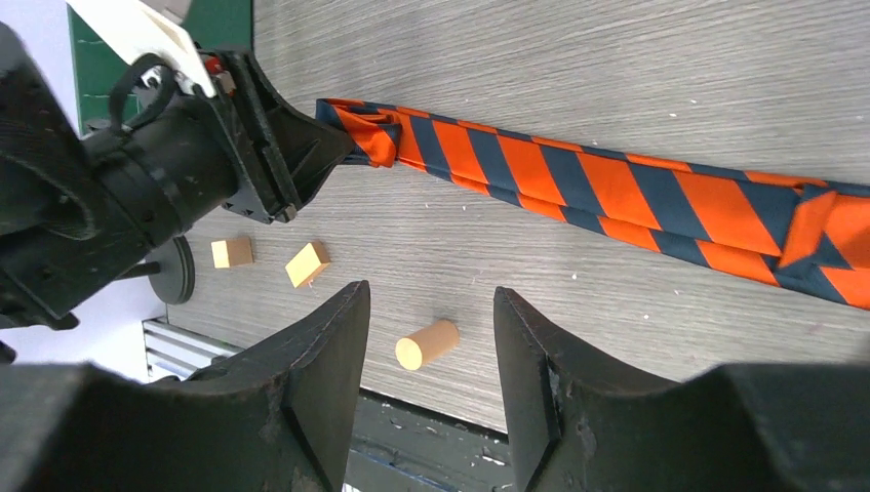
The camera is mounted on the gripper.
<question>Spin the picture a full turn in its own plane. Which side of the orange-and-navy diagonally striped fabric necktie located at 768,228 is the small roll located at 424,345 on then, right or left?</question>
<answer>left</answer>
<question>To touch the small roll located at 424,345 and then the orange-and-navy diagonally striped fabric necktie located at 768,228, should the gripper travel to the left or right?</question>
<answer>right</answer>
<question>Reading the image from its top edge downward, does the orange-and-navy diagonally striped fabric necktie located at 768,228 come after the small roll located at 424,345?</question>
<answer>no</answer>
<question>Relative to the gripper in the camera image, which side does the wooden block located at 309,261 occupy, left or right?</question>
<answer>left</answer>
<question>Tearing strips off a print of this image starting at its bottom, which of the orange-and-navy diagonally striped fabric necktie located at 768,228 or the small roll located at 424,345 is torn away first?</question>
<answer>the small roll</answer>
